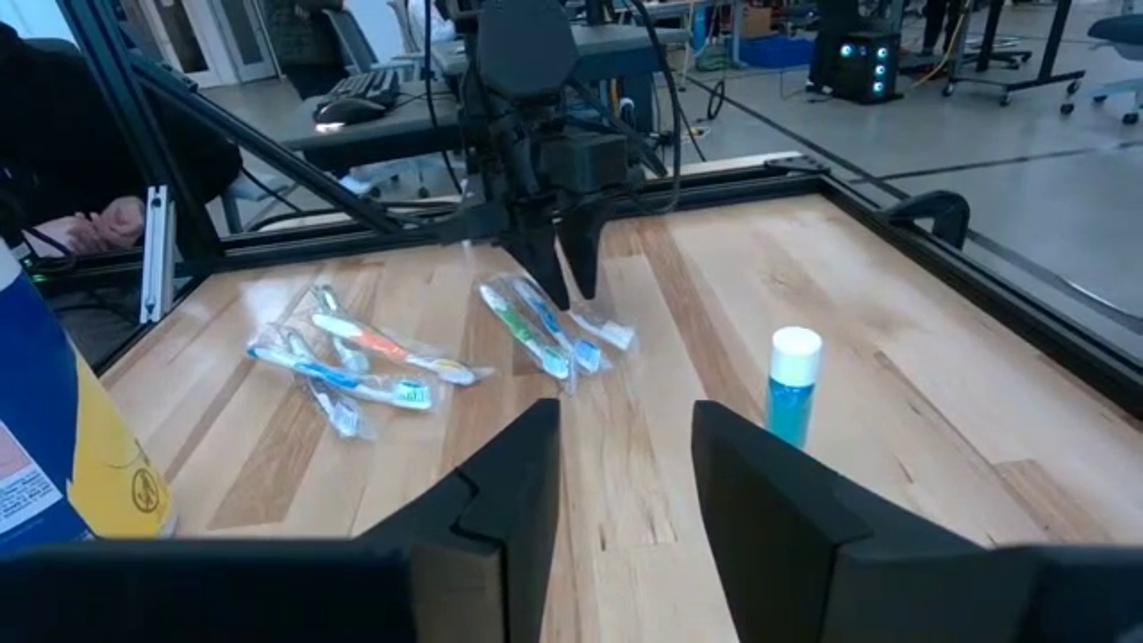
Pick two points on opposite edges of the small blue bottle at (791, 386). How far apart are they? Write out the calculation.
Real size ≈ 2.0 cm
Endpoints: (768, 384), (812, 388)
Size in the image = √((812 - 768)² + (388 - 384)²) = 44 px
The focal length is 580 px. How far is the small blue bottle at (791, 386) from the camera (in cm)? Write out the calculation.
Distance from the camera = focal length × real size / size in the image = 580 × 2.0 / 44 = 26.4 cm
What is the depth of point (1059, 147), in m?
3.070
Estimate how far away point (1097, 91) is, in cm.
366.9
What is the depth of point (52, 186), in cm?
100.5
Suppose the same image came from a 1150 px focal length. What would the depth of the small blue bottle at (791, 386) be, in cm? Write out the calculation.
Distance from the camera = focal length × real size / size in the image = 1150 × 2.0 / 44 = 52.3 cm
